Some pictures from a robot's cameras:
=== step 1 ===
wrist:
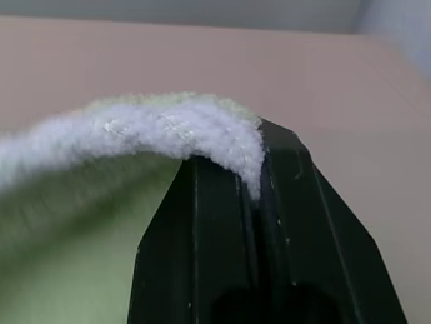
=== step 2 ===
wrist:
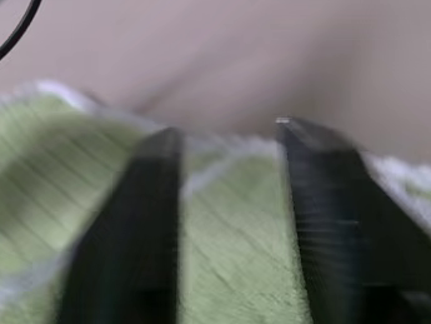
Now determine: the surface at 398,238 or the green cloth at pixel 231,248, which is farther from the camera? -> The green cloth at pixel 231,248.
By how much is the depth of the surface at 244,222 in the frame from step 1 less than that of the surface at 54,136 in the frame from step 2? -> 0.219 m.
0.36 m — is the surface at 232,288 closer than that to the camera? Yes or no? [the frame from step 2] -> Yes.
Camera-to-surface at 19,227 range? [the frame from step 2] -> 0.239 m.
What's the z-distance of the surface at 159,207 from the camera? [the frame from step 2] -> 0.073 m.
